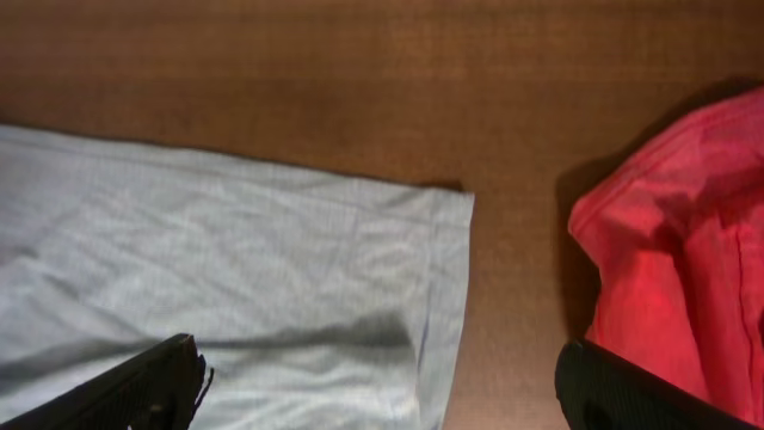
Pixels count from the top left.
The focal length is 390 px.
> Determine how far the end effector tips are from the cloth at (295, 263). [cm] Tell me briefly.
Estimated at 13.9 centimetres.
